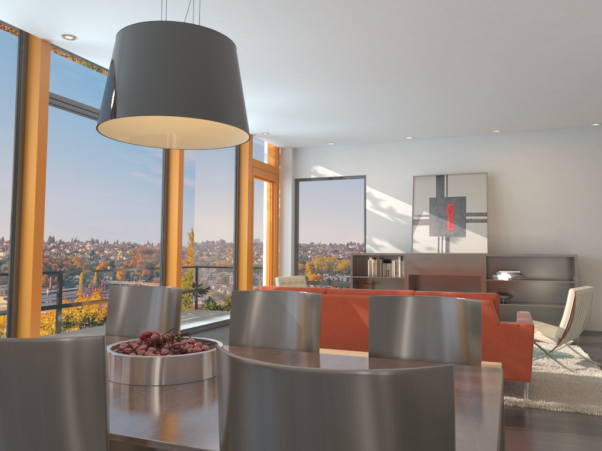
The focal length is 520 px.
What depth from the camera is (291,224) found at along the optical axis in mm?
9810

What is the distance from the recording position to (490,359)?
4.04 metres

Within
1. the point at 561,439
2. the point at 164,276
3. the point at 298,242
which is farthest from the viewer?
the point at 298,242

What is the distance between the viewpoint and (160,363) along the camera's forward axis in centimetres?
174

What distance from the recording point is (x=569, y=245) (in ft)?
26.7

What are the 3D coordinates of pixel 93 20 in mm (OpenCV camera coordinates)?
(-1790, -1730, 4489)

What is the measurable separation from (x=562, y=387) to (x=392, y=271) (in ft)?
13.9

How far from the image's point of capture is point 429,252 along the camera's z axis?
8573mm

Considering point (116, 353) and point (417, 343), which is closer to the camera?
point (116, 353)

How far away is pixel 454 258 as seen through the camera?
26.6 feet

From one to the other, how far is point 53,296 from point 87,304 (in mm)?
471

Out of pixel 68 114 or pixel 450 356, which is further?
pixel 68 114

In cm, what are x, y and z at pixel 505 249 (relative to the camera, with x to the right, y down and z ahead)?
(333, 46, 849)

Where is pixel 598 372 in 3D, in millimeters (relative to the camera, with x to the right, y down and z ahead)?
(2852, 1457, 5004)

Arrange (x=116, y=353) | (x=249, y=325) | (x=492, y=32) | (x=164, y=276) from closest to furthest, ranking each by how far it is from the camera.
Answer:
(x=116, y=353)
(x=249, y=325)
(x=492, y=32)
(x=164, y=276)

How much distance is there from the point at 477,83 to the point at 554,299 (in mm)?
3885

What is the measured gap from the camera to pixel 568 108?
709cm

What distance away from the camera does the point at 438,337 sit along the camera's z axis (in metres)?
2.29

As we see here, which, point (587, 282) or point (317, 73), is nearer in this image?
point (317, 73)

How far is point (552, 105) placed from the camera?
6.95 m

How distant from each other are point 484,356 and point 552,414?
0.60 m

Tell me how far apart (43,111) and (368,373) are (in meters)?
4.95

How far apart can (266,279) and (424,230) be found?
2956mm
